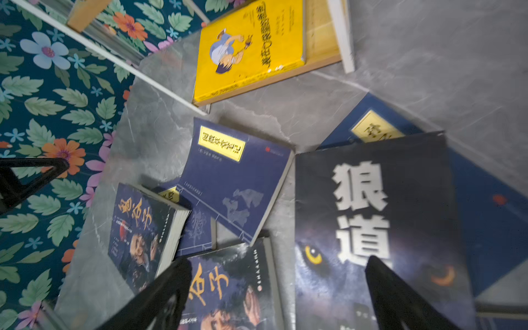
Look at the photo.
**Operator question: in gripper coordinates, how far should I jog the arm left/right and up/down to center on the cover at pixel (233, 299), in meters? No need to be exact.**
0.05 m left, then 0.17 m down

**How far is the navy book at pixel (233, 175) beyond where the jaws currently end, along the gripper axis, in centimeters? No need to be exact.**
19 cm

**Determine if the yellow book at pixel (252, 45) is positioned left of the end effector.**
Yes

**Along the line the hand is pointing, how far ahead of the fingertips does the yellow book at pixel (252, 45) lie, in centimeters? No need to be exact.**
28 cm

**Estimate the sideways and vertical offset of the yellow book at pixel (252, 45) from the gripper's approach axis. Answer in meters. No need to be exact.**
0.03 m left, then 0.11 m up

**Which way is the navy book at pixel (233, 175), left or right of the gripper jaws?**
Left

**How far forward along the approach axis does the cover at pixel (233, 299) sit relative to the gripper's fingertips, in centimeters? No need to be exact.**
8 cm

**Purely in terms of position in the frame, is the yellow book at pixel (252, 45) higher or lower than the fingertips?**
Higher

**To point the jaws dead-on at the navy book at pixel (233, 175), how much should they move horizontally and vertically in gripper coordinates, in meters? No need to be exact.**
0.06 m left, then 0.06 m down

